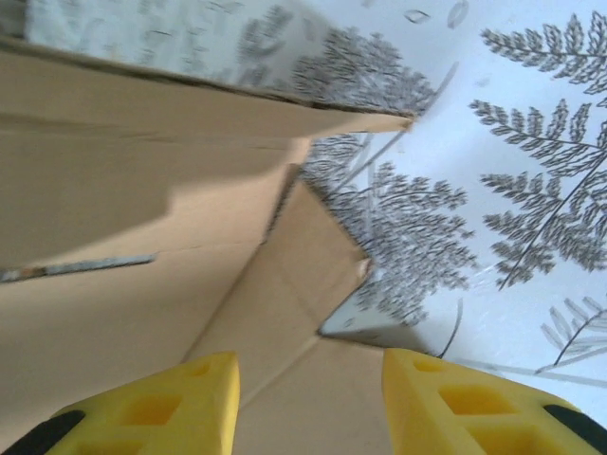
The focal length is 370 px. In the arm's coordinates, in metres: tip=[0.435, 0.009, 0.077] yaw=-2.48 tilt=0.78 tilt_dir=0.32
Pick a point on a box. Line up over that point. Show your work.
Box: pixel (141, 237)
Where the gripper would land: (411, 303)
Gap right in the picture ≈ -0.070 m
Gap up in the picture ≈ 0.025 m
Picture right, in the arm's axes = (cos(yaw), sin(yaw)) = (cos(-2.48), sin(-2.48)) = (-0.789, -0.614)
Picture up, in the arm's axes = (-sin(yaw), cos(yaw)) = (0.614, -0.789)
Move = gap right × picture right + gap up × picture up = -0.070 × (-0.789, -0.614) + 0.025 × (0.614, -0.789) = (0.071, 0.023) m
Goal = tip + move = (0.435, 0.009) + (0.071, 0.023) = (0.506, 0.032) m
Distance to move = √(0.071² + 0.023²) = 0.075 m
Lined up before the move (within 0.02 m)? 0.075 ≥ 0.02, so no
